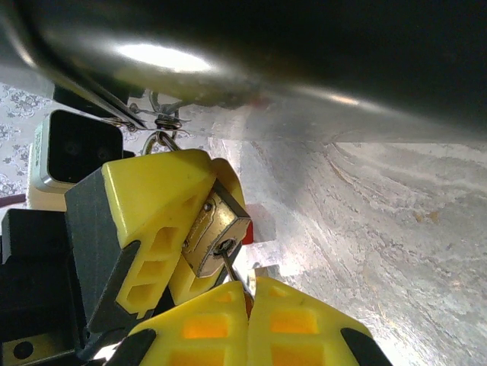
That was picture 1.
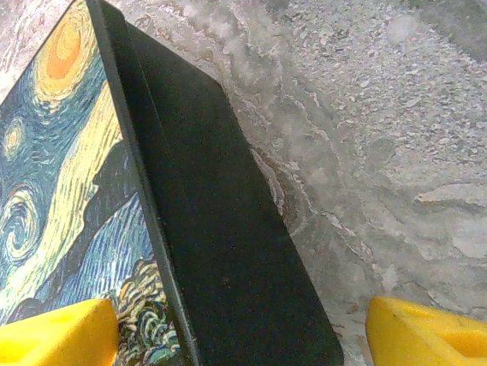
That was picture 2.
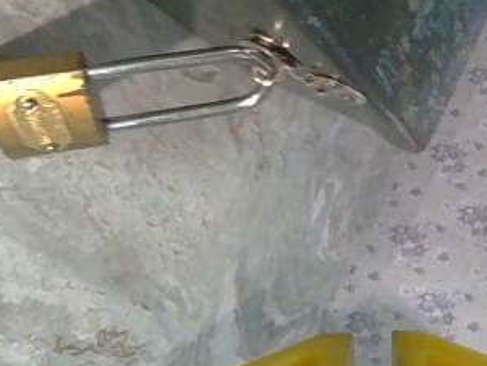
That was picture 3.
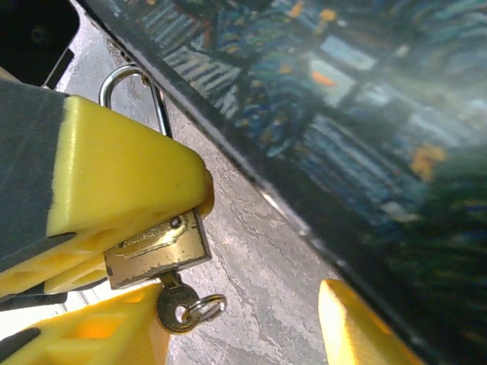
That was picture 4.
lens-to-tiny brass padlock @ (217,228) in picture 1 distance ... 10.3 cm
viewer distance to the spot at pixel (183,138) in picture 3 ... 26.8 cm
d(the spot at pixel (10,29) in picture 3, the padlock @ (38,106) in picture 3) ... 2.3 cm
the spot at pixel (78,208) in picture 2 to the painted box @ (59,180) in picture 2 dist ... 1.9 cm
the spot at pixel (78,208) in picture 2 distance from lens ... 11.4 cm
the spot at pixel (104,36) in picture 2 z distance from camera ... 12.4 cm
